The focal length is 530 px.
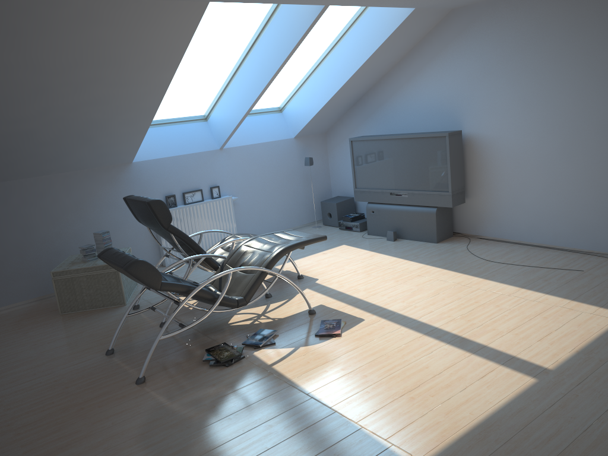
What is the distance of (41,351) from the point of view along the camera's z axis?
4939mm

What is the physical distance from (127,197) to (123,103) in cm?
101

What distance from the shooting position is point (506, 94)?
626 centimetres

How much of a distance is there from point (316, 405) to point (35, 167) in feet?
15.1

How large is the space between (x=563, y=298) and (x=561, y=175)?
1811 millimetres

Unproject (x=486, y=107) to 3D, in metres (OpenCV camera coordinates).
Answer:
(2.26, -1.49, 6.51)

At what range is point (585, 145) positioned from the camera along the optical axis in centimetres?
568

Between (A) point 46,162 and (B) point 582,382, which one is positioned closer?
(B) point 582,382

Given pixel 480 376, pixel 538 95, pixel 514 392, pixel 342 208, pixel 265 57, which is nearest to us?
pixel 514 392

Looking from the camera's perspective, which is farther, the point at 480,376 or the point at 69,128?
the point at 69,128

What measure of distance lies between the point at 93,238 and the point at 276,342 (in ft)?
11.6

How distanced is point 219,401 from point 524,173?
4.55 metres

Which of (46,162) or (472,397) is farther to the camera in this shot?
(46,162)

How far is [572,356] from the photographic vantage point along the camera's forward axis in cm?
375

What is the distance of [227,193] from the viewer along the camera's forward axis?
8.00 meters

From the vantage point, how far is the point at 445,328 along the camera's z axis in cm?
445

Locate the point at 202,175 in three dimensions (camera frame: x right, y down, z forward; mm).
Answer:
(-1485, -771, 7723)

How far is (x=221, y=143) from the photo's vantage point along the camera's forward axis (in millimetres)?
7750

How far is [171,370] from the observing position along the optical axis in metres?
4.26

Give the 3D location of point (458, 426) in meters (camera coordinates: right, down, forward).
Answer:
(0.91, 1.17, 3.11)

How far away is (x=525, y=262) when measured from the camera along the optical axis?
585 cm

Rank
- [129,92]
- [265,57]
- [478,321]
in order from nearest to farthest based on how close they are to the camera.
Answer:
1. [478,321]
2. [129,92]
3. [265,57]

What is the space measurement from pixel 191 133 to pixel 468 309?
4804 millimetres
